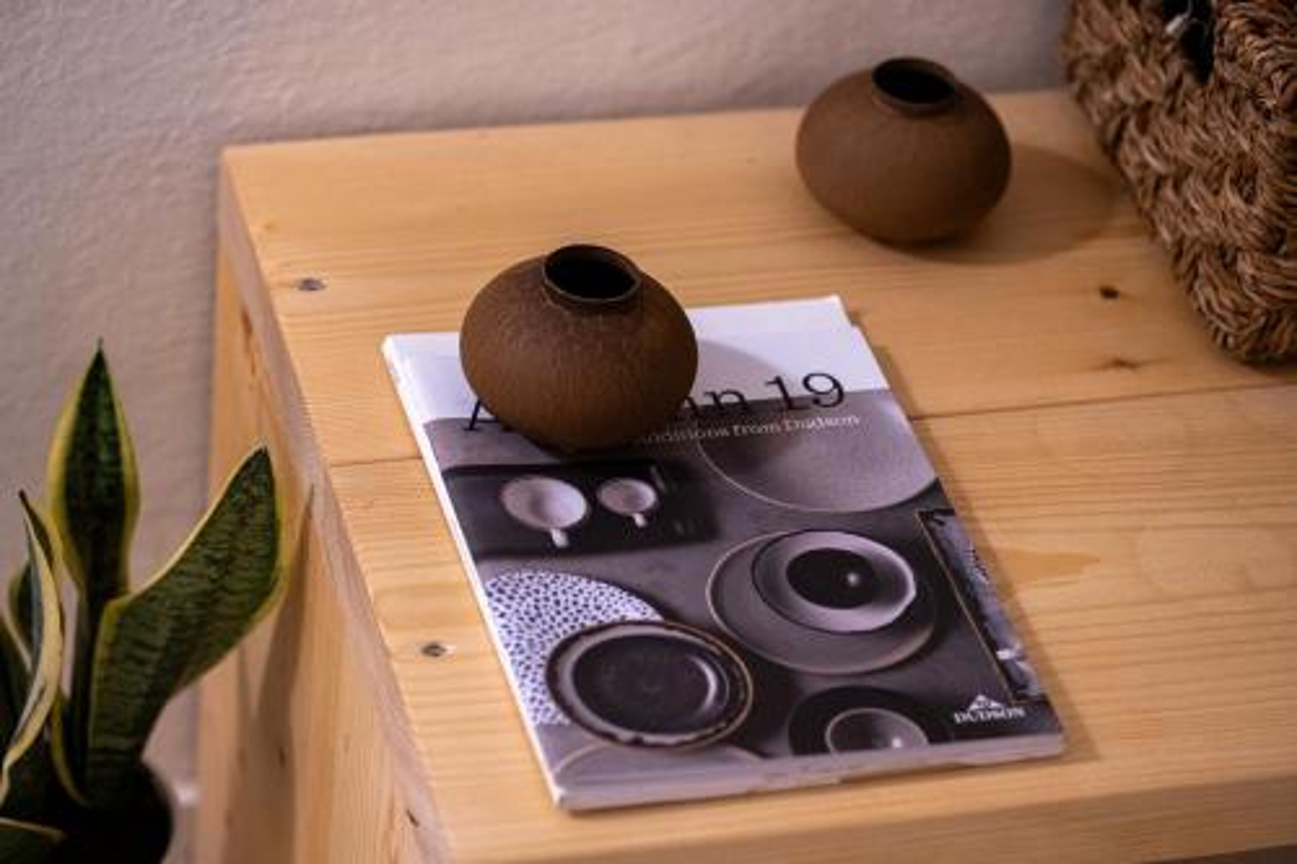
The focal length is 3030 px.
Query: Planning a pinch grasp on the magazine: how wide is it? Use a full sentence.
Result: The breadth of the magazine is about 0.7 feet.
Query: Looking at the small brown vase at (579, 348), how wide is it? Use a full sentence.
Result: The small brown vase at (579, 348) has a width of 0.3 feet.
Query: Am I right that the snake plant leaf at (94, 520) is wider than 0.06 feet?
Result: yes
